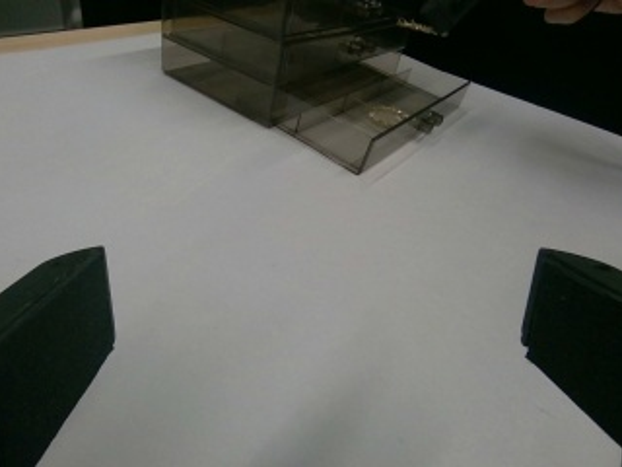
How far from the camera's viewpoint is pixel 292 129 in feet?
1.138

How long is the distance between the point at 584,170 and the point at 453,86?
0.170 m

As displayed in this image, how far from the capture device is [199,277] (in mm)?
210

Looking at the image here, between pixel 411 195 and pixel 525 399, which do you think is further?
pixel 411 195

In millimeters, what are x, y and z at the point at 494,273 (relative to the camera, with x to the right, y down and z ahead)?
(112, 24, 266)

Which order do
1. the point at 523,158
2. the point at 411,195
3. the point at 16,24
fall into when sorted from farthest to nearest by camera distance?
1. the point at 16,24
2. the point at 523,158
3. the point at 411,195

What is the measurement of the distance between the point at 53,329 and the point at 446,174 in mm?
328

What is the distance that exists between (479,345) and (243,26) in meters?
0.272

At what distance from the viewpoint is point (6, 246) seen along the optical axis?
196mm

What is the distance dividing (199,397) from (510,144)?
0.384m

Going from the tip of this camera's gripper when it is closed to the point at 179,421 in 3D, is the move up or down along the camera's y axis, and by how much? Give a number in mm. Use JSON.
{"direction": "down", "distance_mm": 63}

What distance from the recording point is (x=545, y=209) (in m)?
0.341

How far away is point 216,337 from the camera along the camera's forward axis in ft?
0.610

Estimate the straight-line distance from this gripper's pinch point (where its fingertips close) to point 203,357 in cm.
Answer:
9.1

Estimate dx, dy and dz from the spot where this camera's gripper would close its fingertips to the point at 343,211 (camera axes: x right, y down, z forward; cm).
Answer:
(1.9, -2.2, 16.7)

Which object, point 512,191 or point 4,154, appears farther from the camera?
point 512,191

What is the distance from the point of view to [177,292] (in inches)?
7.86

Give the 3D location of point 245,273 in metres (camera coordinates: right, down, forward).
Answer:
(-0.034, 0.021, 0.219)

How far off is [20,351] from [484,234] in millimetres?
287

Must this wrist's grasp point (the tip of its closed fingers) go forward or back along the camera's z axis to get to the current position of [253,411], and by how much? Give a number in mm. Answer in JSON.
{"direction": "forward", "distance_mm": 51}

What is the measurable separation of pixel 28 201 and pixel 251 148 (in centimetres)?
15.3

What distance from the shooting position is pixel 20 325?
0.193 feet

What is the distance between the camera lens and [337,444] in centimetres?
16.3

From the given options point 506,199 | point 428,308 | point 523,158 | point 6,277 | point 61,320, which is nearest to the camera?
point 61,320

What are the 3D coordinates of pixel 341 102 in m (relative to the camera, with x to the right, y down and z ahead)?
(0.028, -0.126, 0.407)

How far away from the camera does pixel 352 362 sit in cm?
19.3
